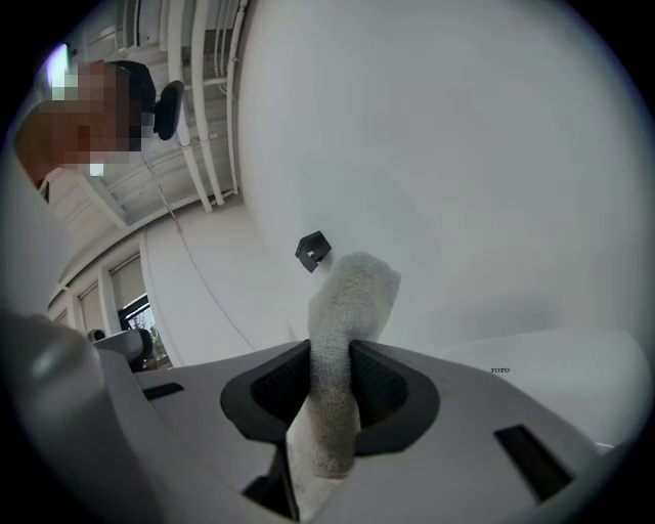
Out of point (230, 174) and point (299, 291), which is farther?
point (230, 174)

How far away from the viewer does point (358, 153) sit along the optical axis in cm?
39.3

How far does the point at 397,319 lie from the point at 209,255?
2.162m

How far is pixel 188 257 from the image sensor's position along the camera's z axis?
5.193 ft

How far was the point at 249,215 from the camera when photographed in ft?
6.786

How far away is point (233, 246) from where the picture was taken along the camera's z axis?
1.841 metres

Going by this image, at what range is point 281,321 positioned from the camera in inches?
66.20

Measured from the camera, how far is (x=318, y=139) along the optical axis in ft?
1.583

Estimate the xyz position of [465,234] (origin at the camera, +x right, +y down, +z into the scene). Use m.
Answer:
(0.299, -0.060, 0.269)

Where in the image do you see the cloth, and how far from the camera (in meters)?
(347, 308), 0.106 meters

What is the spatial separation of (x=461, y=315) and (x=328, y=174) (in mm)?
636

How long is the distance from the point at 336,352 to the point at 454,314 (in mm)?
444

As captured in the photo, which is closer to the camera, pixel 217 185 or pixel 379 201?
pixel 379 201

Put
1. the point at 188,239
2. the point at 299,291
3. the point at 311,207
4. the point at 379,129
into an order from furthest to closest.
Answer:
the point at 188,239, the point at 299,291, the point at 311,207, the point at 379,129

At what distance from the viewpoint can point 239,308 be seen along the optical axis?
1.591m

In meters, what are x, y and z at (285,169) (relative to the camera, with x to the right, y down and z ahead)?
(-0.243, -0.515, 0.759)

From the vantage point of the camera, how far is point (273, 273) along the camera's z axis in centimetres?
187.0

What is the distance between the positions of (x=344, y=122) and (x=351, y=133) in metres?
0.050
